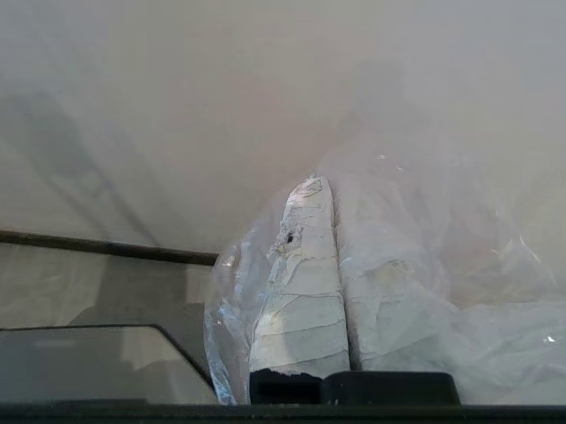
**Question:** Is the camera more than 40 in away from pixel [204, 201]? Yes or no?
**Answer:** No

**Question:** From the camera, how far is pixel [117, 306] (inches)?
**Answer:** Maybe 32.6 in.

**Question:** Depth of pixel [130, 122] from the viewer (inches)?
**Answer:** Pixel [130, 122] sits about 19.4 in away.

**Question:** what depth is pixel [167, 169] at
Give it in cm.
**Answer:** 57.3 cm.

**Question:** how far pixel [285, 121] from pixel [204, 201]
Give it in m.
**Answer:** My estimate is 0.250 m.

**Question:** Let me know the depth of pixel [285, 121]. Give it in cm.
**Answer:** Close to 45.0 cm.

